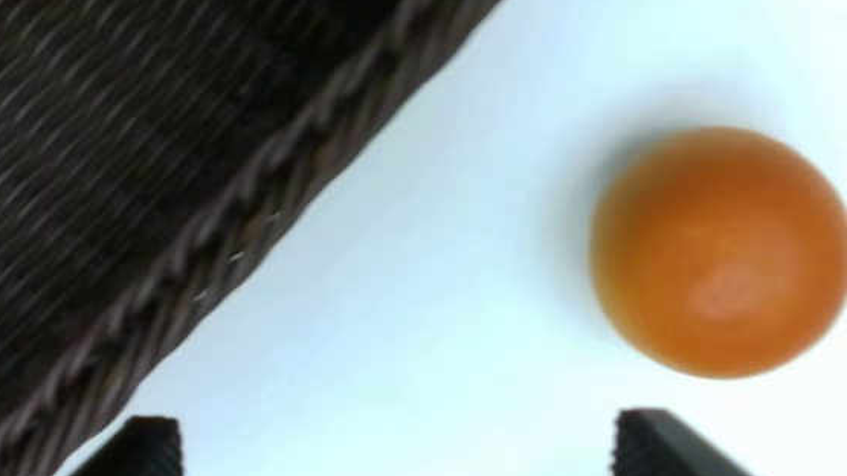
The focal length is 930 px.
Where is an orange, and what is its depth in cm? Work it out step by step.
Pixel: (719, 234)
Edge pixels: (718, 128), (718, 376)
Apparent span = 376 − 128 = 248 px
True span ≈ 6.4 cm
Distance from the camera = focal length × true span / apparent span = 930 × 6.4 / 248 = 24.0 cm
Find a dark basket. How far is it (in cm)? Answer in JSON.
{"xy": [150, 127], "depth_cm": 26.9}
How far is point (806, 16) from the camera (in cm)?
25.9
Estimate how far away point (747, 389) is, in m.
0.28
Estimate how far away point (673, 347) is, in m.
0.24
